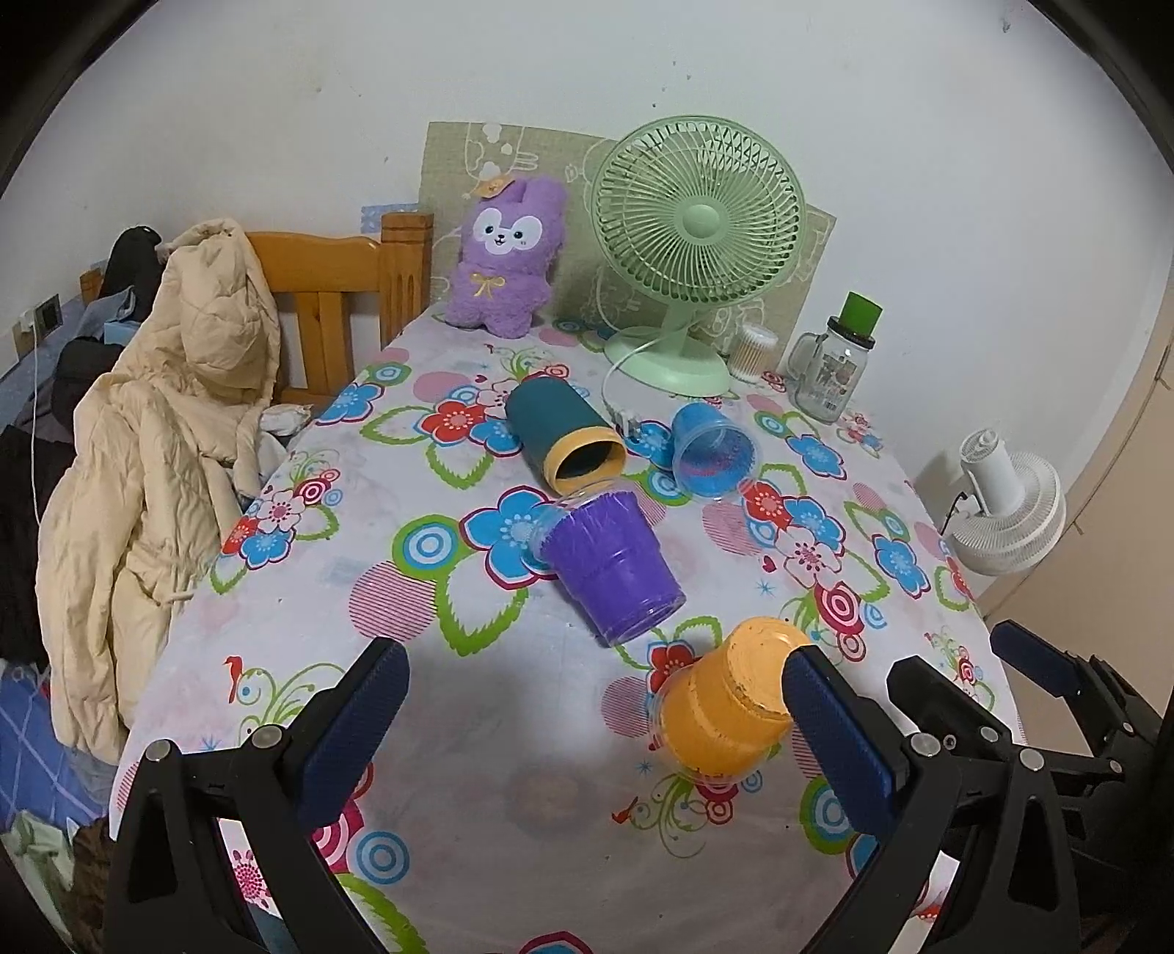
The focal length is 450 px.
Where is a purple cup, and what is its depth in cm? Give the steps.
Pixel: (596, 538)
Opposite edges: (564, 585), (656, 539)
Size in the image = √((656 - 564)² + (585 - 539)²) = 103 px
True size ≈ 5.9 cm
Depth = focal length × true size / size in the image = 450 × 5.9 / 103 = 25.8 cm
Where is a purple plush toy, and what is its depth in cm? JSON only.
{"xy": [511, 236], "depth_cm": 48.1}
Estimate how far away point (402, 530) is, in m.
0.298
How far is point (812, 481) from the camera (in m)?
0.452
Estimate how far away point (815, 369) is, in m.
0.545
